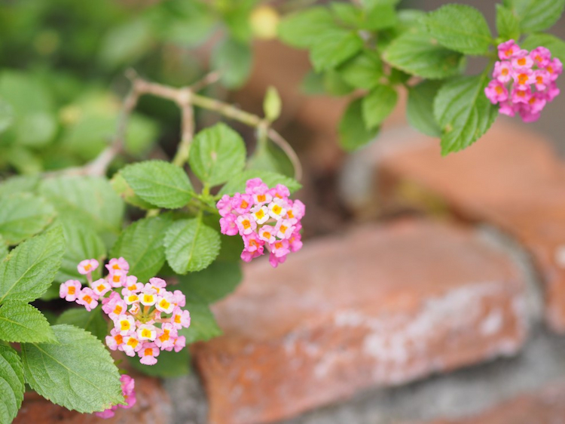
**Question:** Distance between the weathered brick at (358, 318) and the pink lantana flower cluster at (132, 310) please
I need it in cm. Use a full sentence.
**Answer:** From the weathered brick at (358, 318) to the pink lantana flower cluster at (132, 310) it is 16.4 cm.

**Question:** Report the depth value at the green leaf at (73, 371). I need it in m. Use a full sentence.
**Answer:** From where the picture was taken, the green leaf at (73, 371) is about 0.337 m away.

